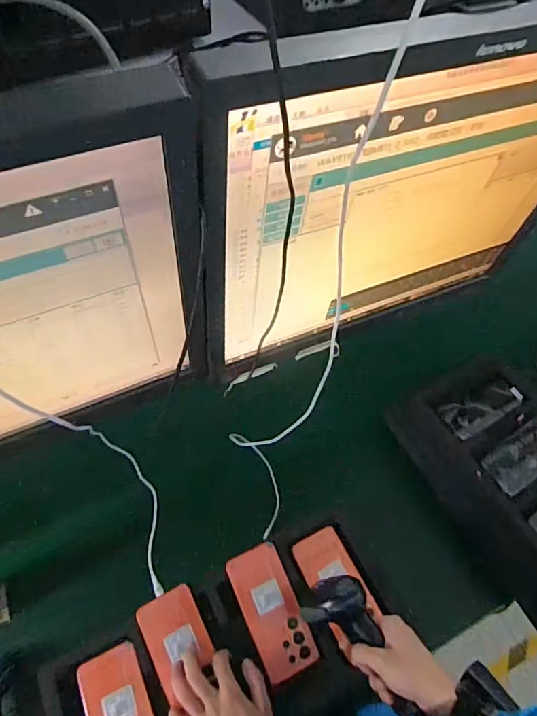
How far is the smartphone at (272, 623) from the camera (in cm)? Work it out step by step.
Edges: (246, 551), (297, 674)
Actual size parallel to the image plane ≈ 19.1 cm
Size in the image = √((297 - 246)² + (674 - 551)²) = 133 px
Focal length ≈ 460 px
Distance from the camera = focal length · actual size / size in the image = 460 · 19.1 / 133 = 66.1 cm
